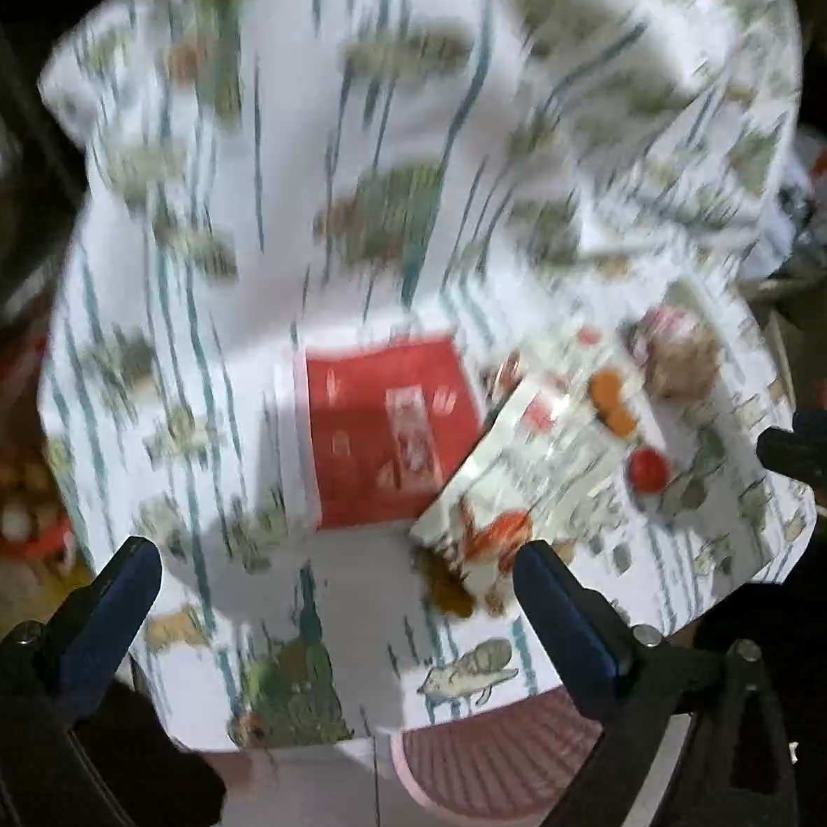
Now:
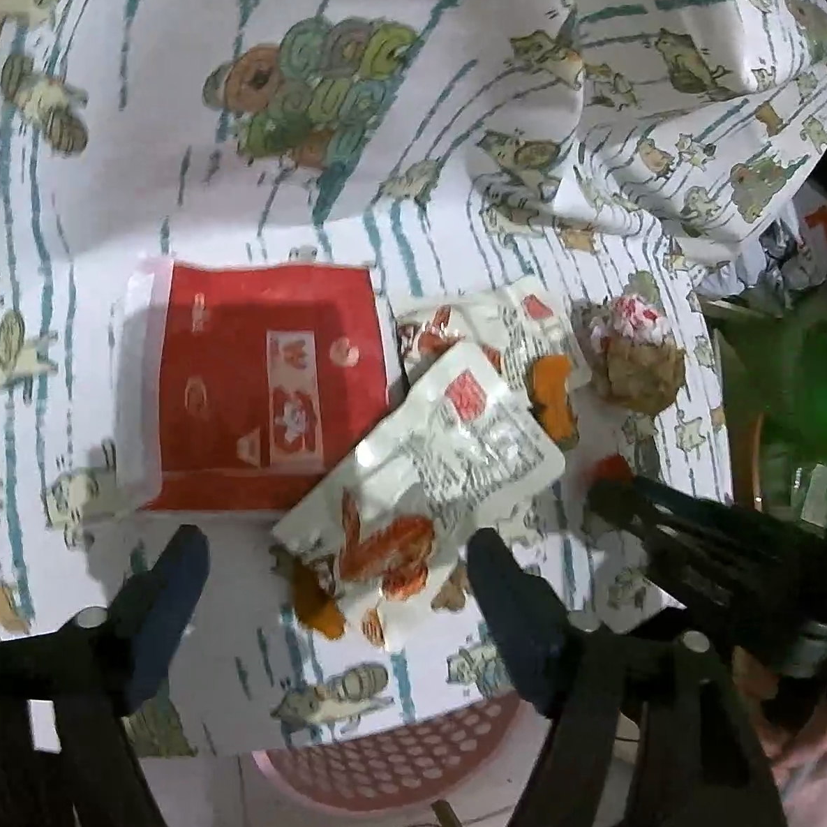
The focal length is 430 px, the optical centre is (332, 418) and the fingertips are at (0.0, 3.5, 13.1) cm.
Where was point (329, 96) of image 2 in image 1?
[396, 212]
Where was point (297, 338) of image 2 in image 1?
[408, 393]
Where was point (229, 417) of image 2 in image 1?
[368, 457]
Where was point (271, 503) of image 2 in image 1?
[407, 513]
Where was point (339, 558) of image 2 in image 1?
[462, 544]
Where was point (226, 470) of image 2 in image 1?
[370, 495]
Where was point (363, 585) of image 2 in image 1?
[483, 567]
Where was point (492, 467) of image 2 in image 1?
[570, 464]
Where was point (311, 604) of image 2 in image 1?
[444, 591]
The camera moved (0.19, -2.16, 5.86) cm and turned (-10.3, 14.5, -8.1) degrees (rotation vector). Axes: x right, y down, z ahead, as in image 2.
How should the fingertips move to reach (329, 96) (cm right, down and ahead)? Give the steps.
In image 1: (396, 212)
Lens distortion: too large to triangulate
Depth ~ 11.6 cm
Right of the camera ~ -0.1 cm
Down from the camera ~ -10.9 cm
Offset = (right, down, depth) - fingertips = (-0.1, -10.9, 11.6) - (0.0, 3.5, 13.1) = (-0.1, -14.4, -1.5) cm
Would the fingertips close on that exact spot? no
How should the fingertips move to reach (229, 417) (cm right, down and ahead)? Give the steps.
In image 1: (368, 457)
Lens distortion: small
Corrected for the turn = (368, 457) rotated by (10.3, -14.5, 8.1) degrees = (258, 376)
Shift in y = 376 - 417 = -41 px
Pixels from centre = 376 - 418 = -42 px
Depth = (focal length * move down - pixels from centre * move ahead) / shift = (430 * (-2.16) - (-42) * 5.86) / (-41) = (-928.8 - (-246.12)) / (-41) = -682.68 / (-41) = 16.7 cm
Right of the camera = (x - centre x) * depth / focal length = (229 - 332) * 16.7 / 430 = -4.0 cm
Down from the camera = (y - centre y) * depth / focal length = (417 - 418) * 16.7 / 430 = 0.0 cm
Offset = (right, down, depth) - fingertips = (-4.0, 0.0, 16.7) - (0.0, 3.5, 13.1) = (-4.0, -3.5, 3.6) cm
Would the fingertips close on that exact spot? no
